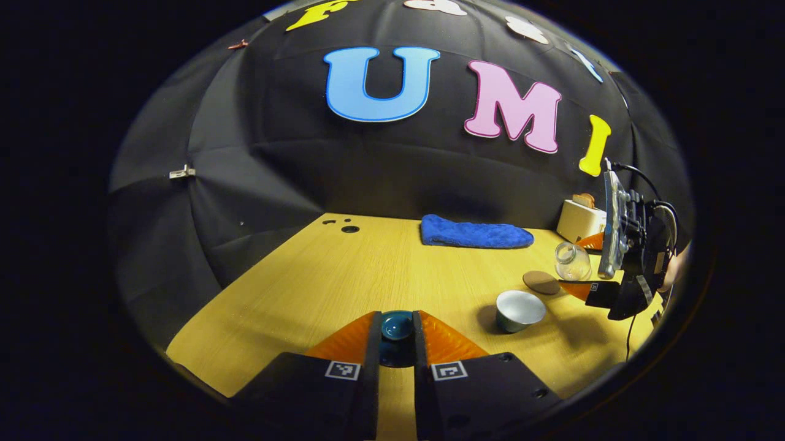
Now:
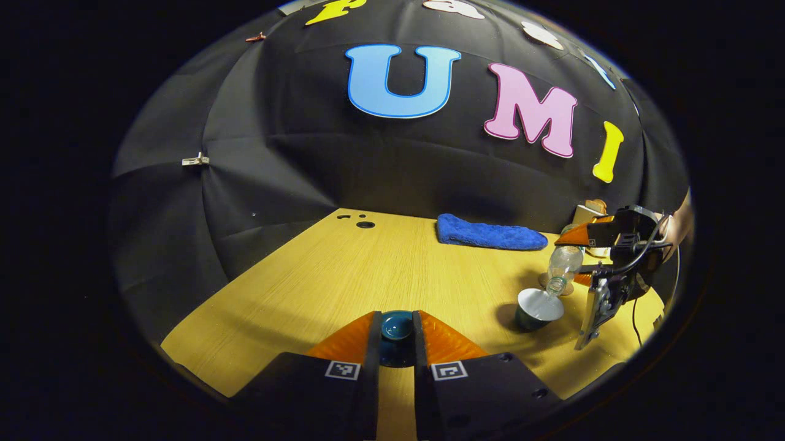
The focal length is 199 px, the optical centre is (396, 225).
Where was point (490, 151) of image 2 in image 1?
[471, 150]
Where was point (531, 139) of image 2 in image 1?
[513, 137]
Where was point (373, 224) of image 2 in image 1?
[357, 228]
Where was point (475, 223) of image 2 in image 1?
[460, 222]
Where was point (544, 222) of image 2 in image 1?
[531, 219]
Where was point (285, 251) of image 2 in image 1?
[272, 259]
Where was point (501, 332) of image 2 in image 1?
[481, 334]
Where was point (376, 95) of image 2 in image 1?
[354, 99]
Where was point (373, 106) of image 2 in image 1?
[351, 111]
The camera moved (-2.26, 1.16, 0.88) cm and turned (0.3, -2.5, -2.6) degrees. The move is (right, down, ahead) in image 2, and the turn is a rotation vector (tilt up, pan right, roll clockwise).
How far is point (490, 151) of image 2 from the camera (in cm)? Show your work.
In image 1: (471, 150)
Lens distortion: too large to triangulate
Estimated depth ~ 52.5 cm
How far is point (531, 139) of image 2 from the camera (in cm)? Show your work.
In image 1: (513, 137)
Lens distortion: too large to triangulate
Estimated depth ~ 47.5 cm
